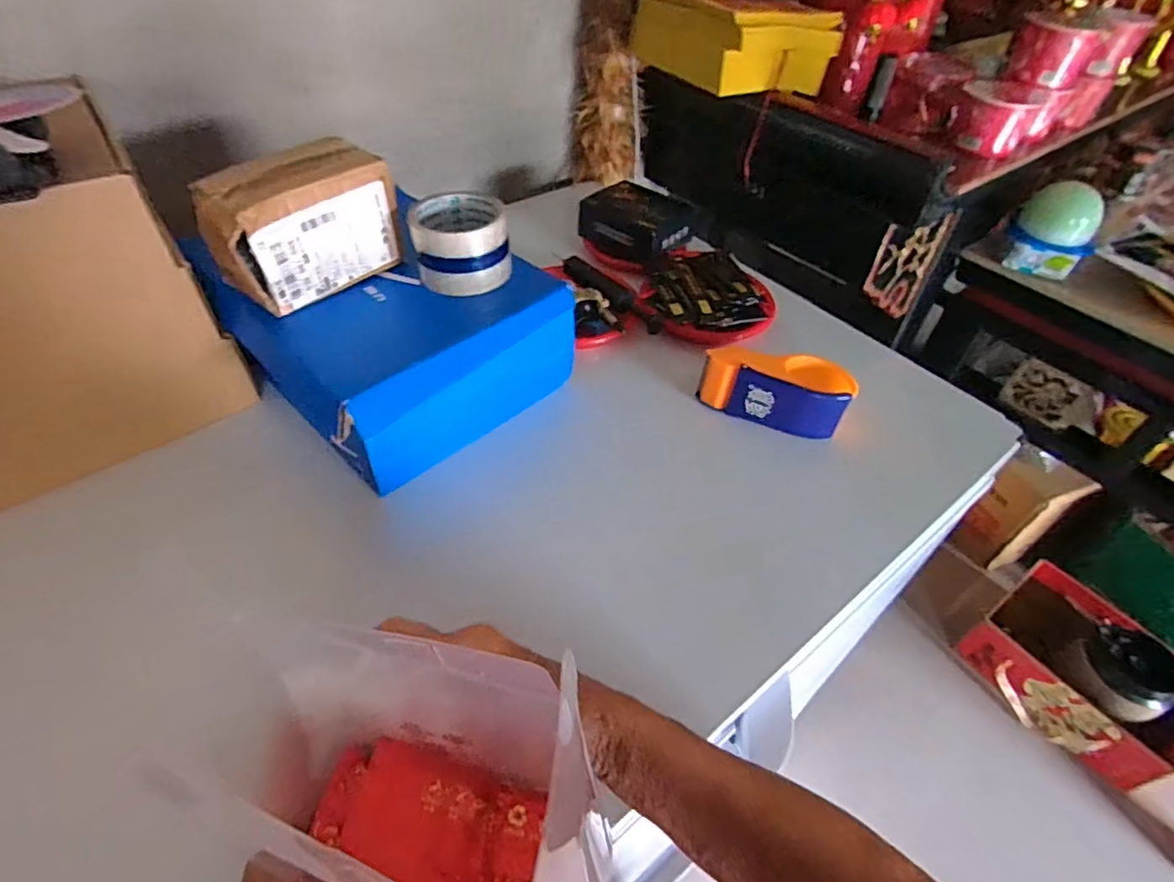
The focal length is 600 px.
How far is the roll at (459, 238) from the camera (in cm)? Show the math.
Edges: (410, 236), (509, 236)
Physical size ≈ 9.5 cm
Apparent size = 509 - 410 = 99 px
Distance from the camera = focal length × physical size / apparent size = 600 × 9.5 / 99 = 57.6 cm
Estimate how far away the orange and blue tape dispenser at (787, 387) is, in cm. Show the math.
Edges: (704, 362), (848, 408)
Physical size ≈ 15.7 cm
Apparent size = √((848 - 704)² + (408 - 362)²) = 151 px
Distance from the camera = focal length × physical size / apparent size = 600 × 15.7 / 151 = 62.4 cm
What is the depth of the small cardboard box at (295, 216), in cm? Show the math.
Edges: (208, 250), (395, 187)
Physical size ≈ 17.3 cm
Apparent size = √((395 - 208)² + (250 - 187)²) = 197 px
Distance from the camera = focal length × physical size / apparent size = 600 × 17.3 / 197 = 52.7 cm
